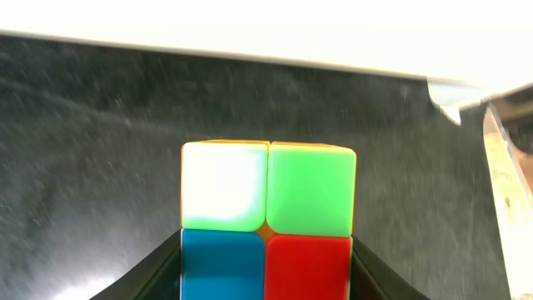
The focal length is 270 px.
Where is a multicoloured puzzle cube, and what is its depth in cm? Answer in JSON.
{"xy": [267, 192], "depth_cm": 7.7}
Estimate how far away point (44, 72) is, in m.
0.223
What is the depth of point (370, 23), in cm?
19.3
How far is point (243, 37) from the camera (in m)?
0.168
